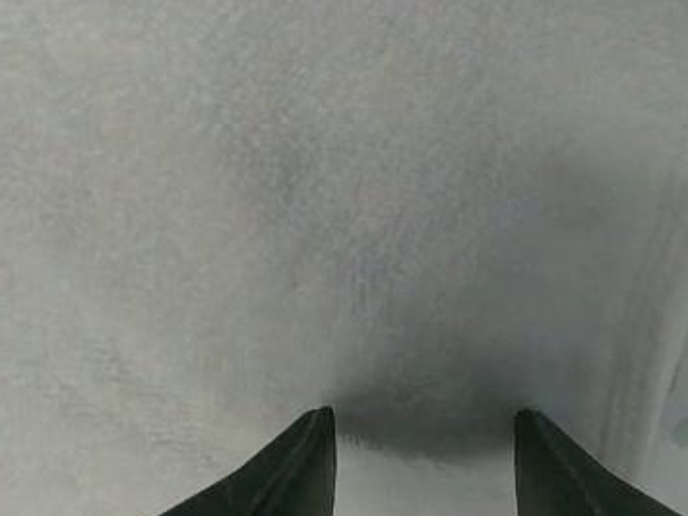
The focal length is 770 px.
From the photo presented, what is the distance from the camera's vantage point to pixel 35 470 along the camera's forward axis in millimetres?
185

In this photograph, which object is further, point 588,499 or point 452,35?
point 452,35

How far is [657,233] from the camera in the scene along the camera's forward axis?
0.422 feet

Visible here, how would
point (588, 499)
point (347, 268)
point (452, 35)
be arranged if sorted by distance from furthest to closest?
point (347, 268) → point (452, 35) → point (588, 499)

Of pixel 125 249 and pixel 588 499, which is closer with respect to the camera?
pixel 588 499

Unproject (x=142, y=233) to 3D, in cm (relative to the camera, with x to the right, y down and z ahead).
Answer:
(-3.7, -0.4, 14.8)

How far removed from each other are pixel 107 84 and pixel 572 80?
0.252 ft

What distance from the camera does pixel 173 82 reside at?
13.4cm

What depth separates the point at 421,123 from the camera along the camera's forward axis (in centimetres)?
12.8

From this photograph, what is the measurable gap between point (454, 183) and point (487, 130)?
0.010 m

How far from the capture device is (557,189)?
0.128 metres

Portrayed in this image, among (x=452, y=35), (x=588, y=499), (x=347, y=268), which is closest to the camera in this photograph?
(x=588, y=499)

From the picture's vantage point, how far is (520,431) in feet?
0.444

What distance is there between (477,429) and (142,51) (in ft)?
0.310

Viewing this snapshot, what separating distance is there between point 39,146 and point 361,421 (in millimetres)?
80

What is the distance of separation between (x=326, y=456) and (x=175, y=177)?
56 mm

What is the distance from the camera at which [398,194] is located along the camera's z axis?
0.134 metres

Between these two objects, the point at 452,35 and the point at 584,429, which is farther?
the point at 584,429

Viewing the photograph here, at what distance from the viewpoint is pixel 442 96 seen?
0.412 feet

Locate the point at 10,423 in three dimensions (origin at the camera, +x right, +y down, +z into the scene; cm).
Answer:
(-7.5, 3.8, 17.9)

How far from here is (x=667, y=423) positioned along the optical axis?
146 mm

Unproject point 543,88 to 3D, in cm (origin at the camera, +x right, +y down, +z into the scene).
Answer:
(3.2, -2.7, 12.2)
